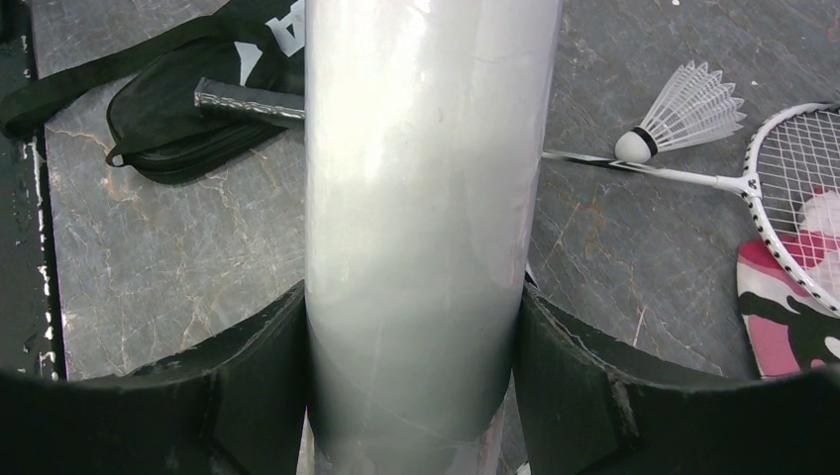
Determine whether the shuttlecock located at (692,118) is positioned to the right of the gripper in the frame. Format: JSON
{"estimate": true}

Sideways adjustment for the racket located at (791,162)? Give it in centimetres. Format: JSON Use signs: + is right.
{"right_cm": 29.6}

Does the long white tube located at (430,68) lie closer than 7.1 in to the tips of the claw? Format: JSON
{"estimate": true}

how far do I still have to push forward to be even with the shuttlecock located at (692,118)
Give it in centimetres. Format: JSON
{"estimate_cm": 17.7}

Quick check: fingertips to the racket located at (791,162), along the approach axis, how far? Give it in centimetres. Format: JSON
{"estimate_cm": 17.6}

